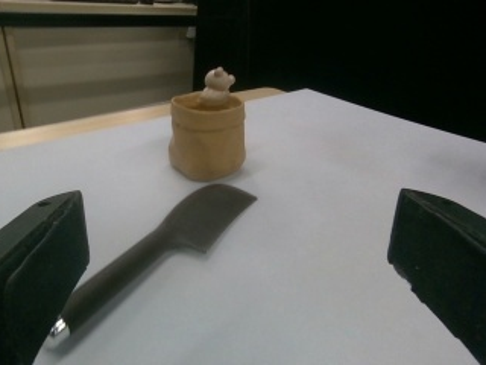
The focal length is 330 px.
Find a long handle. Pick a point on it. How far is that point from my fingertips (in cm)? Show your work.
Where the fingertips would meet: pixel (233, 204), depth ≈ 11.4 cm
Long handle: pixel (157, 247), depth ≈ 24.6 cm
Forward = object depth - fingertip depth = 24.6 - 11.4 = 13.2 cm
Right of the fingertips ≈ -4.5 cm
Down from the fingertips ≈ 4.0 cm
Straight-line distance = √(forward² + right² + down²) = √(13.2² + (-4.5)² + 4.0²) = 14.5 cm
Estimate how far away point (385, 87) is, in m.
0.948
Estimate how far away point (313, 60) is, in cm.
115.9
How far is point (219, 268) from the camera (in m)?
0.248
